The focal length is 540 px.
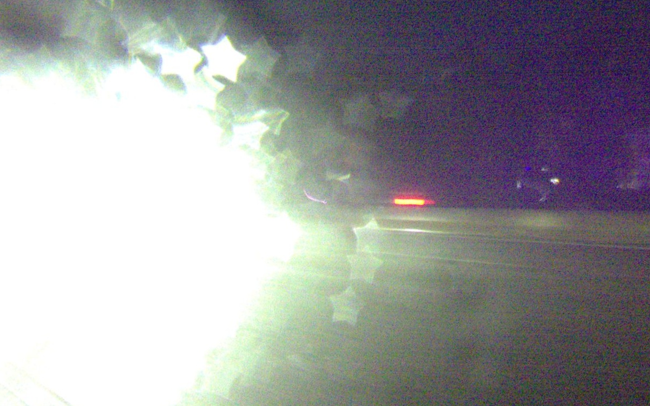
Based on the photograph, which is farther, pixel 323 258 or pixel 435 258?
pixel 323 258

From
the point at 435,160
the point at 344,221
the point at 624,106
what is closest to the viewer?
the point at 344,221

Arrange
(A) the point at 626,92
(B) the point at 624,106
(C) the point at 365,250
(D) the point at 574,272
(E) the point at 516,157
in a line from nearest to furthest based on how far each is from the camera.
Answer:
(D) the point at 574,272 < (C) the point at 365,250 < (B) the point at 624,106 < (A) the point at 626,92 < (E) the point at 516,157

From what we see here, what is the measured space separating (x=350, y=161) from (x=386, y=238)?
170ft

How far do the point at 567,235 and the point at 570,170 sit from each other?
51.3 m

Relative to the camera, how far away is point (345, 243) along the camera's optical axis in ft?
49.2

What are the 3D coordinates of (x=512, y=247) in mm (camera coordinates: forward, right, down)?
(12616, 4534, 1041)

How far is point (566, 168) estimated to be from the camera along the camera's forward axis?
59743 millimetres

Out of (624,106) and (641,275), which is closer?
(641,275)

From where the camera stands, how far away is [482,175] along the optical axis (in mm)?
63875

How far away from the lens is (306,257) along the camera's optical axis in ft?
39.3

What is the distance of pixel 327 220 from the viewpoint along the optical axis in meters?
20.6

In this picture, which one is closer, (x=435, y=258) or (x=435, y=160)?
(x=435, y=258)

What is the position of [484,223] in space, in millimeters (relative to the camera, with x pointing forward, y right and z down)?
(15536, 4727, 575)

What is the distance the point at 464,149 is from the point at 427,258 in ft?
174

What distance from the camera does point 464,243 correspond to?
14.0m

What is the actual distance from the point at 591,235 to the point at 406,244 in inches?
187

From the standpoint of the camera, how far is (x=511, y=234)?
48.3ft

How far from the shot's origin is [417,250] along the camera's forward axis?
1267 cm

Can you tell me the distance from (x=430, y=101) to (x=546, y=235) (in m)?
13.0

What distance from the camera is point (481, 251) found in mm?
12053

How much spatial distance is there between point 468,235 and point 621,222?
435 cm

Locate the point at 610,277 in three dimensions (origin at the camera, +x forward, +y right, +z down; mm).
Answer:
(8175, 4538, 1166)
